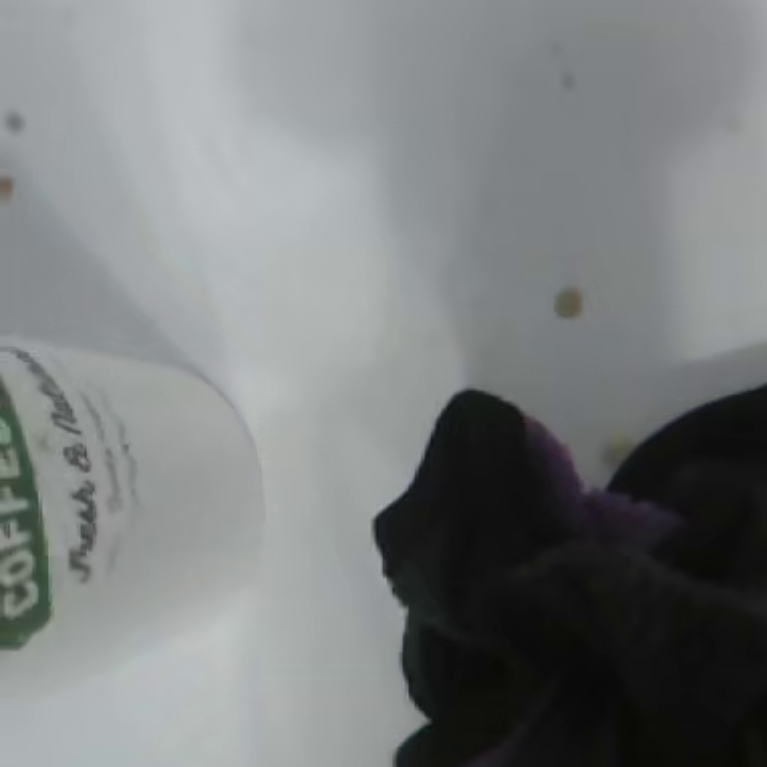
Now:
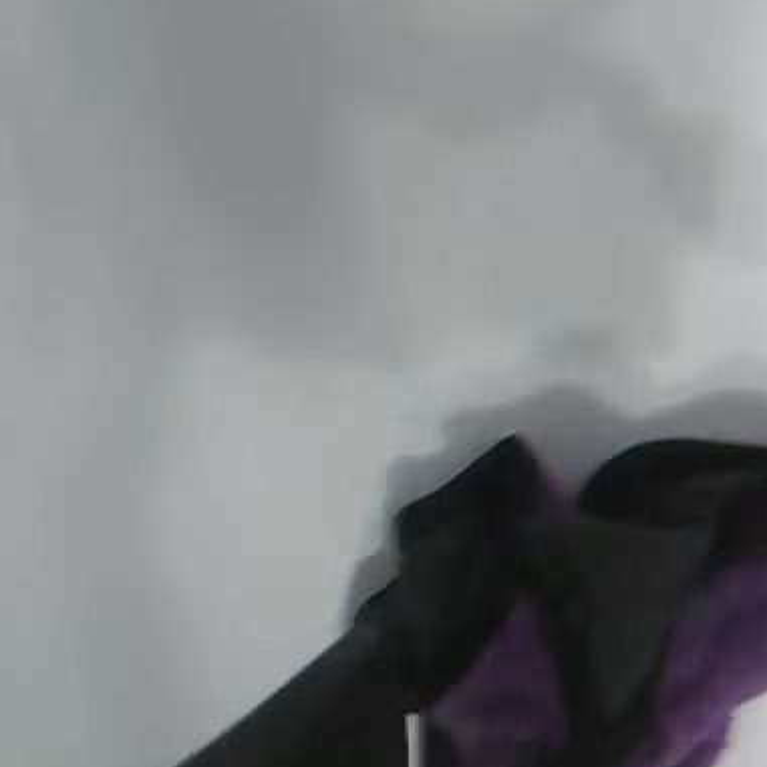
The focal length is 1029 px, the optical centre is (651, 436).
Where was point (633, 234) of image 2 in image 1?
out of view
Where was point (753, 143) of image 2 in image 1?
out of view
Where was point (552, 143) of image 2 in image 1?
out of view
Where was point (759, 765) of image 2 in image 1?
out of view
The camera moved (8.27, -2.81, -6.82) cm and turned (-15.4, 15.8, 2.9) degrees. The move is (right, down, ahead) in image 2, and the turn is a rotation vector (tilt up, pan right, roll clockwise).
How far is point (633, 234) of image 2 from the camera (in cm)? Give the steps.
Same point in image 1: out of view, so can't triangulate
Depth: about 21.1 cm
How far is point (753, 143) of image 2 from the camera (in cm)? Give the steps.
Same point in image 1: out of view, so can't triangulate
Depth: about 20.6 cm
